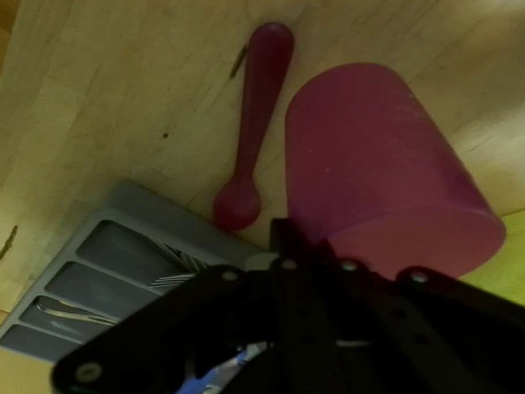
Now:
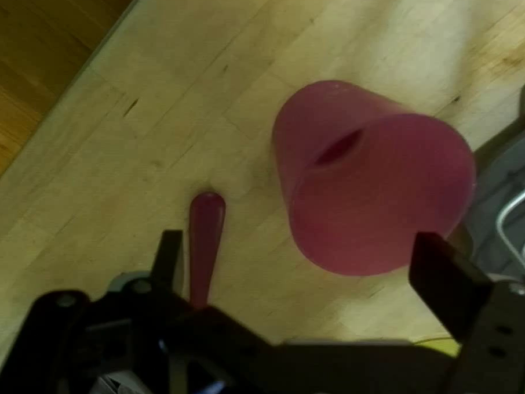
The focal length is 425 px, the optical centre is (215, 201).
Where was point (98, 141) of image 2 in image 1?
out of view
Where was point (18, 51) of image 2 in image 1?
out of view
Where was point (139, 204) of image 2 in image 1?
[167, 47]
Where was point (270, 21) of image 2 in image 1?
out of view
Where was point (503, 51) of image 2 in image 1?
out of view
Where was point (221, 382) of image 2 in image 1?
on the gripper
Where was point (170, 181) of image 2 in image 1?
[198, 12]
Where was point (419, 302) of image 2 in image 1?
out of view
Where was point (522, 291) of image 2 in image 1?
on the gripper
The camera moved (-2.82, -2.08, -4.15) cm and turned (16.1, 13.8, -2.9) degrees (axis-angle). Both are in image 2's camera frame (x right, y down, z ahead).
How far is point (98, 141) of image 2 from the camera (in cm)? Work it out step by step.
In image 1: out of view, so can't triangulate
Estimated depth ≈ 23.5 cm
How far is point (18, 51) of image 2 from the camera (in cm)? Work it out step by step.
In image 1: out of view, so can't triangulate
Estimated depth ≈ 104.8 cm
